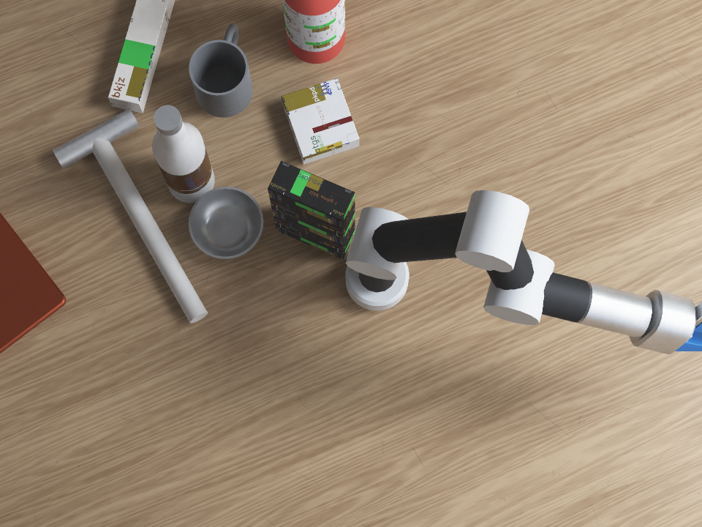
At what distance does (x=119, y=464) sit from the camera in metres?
1.67

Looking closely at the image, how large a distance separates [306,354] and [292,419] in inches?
3.23

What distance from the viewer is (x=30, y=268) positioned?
1.72m

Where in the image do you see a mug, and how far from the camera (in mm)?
[221, 76], 1789 mm

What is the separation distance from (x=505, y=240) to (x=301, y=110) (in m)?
0.48

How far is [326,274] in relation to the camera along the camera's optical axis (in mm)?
1730

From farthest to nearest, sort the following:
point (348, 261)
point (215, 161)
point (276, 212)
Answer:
point (215, 161) > point (276, 212) > point (348, 261)

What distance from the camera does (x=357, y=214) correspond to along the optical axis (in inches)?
68.81

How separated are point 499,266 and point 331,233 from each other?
0.32 m

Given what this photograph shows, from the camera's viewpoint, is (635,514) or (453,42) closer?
(635,514)

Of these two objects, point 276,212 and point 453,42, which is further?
point 453,42

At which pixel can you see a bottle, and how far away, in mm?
(181, 156), 1600 mm

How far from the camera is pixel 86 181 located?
176.0cm

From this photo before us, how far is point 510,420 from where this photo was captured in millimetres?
1685

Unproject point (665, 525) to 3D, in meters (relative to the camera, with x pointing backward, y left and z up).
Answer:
(-1.654, -0.375, -0.311)

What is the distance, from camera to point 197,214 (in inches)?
68.07

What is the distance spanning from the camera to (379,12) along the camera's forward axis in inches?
71.42

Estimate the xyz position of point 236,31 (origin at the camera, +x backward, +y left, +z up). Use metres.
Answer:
(-1.762, 0.145, 0.294)

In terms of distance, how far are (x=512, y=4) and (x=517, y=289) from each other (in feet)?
1.80
